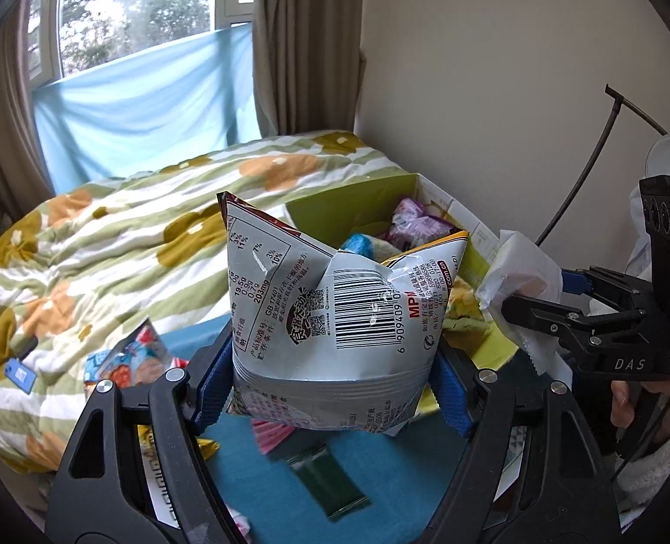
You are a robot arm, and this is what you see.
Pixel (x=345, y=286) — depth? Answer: About 0.093 m
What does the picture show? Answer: A black gripper with blue pads holds up a white snack packet in a bedroom, with more packets and a yellow-green box behind it and another gripper at the right.
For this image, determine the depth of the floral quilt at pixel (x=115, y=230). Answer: About 0.679 m
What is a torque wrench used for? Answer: It tightens bolts to a set amount of torque.
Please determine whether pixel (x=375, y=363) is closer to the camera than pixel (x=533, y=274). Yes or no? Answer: Yes
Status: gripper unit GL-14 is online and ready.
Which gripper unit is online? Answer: Unit GL-14
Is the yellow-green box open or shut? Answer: The box is open.
